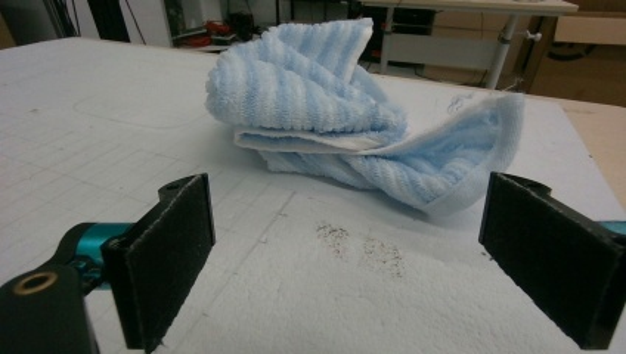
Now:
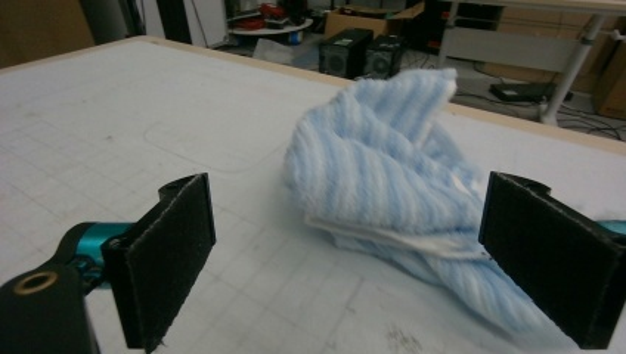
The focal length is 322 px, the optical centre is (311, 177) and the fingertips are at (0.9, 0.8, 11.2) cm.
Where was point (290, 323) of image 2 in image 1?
[223, 229]
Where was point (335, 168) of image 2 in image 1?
[255, 77]
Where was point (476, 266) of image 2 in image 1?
[392, 160]
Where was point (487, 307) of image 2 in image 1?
[402, 186]
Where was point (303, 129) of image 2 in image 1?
[226, 57]
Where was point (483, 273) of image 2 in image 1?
[399, 165]
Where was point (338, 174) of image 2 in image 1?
[258, 82]
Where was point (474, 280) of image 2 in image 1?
[390, 169]
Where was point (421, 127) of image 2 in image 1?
[344, 68]
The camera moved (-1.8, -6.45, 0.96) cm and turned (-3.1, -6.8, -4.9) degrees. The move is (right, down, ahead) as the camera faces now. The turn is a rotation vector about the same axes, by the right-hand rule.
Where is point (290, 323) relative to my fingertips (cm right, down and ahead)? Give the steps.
In image 1: (223, 229)
Lens distortion: small
Corrected for the turn = (223, 229) rotated by (3.1, 6.8, 4.9) degrees = (260, 204)
Disparity in y = 204 - 323 = -119 px
Pixels from centre = 204 - 177 = 27 px
Depth = (focal length * move down - pixels from centre * move ahead) / disparity = (322 * (-6.45) - 27 * 0.96) / (-119) = (-2076.9 - 25.92) / (-119) = -2102.82 / (-119) = 17.7 cm
Right of the camera = (x - centre x) * depth / focal length = (290 - 311) * 17.7 / 322 = -1.2 cm
Down from the camera = (y - centre y) * depth / focal length = (323 - 177) * 17.7 / 322 = 8.0 cm
Offset = (right, down, depth) - fingertips = (-1.2, 8.0, 17.7) - (0.9, 0.8, 11.2) = (-2.1, 7.2, 6.5) cm
Between the fingers? no
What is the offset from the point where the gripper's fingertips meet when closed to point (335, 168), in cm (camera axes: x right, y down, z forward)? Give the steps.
In image 1: (255, 77)
Lens distortion: small
Corrected for the turn = (255, 77) rotated by (3.1, 6.8, 4.9) degrees = (303, 56)
Disparity in y = 56 - 168 = -112 px
Pixels from centre = 56 - 177 = -121 px
Depth = (focal length * move down - pixels from centre * move ahead) / disparity = (322 * (-6.45) - (-121) * 0.96) / (-112) = (-2076.9 - (-116.16)) / (-112) = -1960.74 / (-112) = 17.5 cm
Right of the camera = (x - centre x) * depth / focal length = (335 - 311) * 17.5 / 322 = 1.3 cm
Down from the camera = (y - centre y) * depth / focal length = (168 - 177) * 17.5 / 322 = -0.5 cm
Offset = (right, down, depth) - fingertips = (1.3, -0.5, 17.5) - (0.9, 0.8, 11.2) = (0.4, -1.3, 6.3) cm
Between the fingers? no
